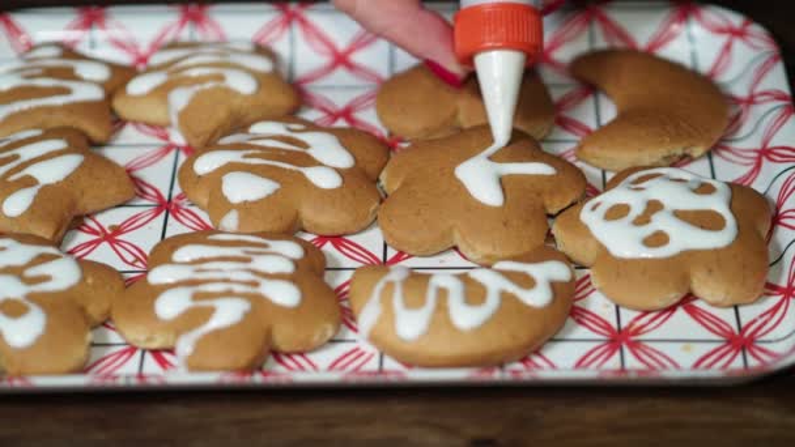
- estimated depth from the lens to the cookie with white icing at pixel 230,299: 47.9 centimetres.
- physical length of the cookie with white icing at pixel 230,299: 7.0 centimetres.
